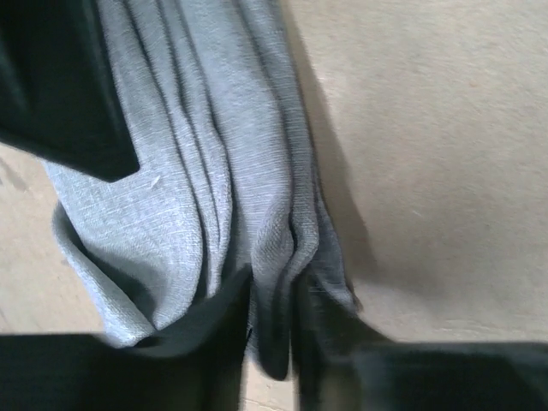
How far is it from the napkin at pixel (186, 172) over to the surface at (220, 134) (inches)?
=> approximately 1.0 inches
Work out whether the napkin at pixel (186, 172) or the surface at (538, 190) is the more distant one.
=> the napkin at pixel (186, 172)
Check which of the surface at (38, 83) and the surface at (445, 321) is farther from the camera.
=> the surface at (445, 321)
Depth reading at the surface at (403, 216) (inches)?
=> approximately 5.0 inches
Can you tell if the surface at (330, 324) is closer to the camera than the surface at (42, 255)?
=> yep
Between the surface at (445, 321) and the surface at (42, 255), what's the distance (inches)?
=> approximately 10.4 inches
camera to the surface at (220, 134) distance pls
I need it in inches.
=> approximately 5.8 inches
